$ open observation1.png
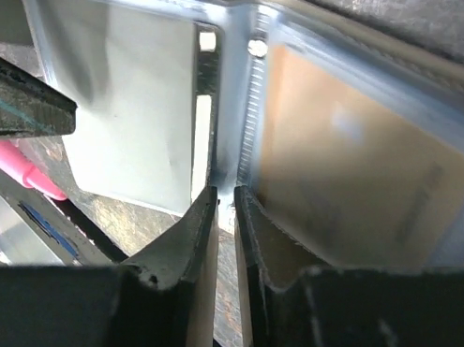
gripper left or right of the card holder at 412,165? left
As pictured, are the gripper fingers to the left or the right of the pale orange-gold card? left
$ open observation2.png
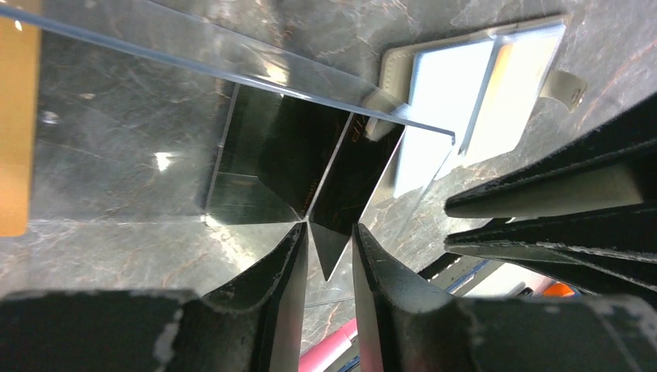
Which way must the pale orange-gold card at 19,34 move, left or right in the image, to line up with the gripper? right
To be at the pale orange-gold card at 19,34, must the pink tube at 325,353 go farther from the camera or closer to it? closer
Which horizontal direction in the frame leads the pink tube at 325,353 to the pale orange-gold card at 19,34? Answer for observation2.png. left
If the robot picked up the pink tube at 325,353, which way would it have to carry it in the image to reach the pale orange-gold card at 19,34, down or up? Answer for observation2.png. up
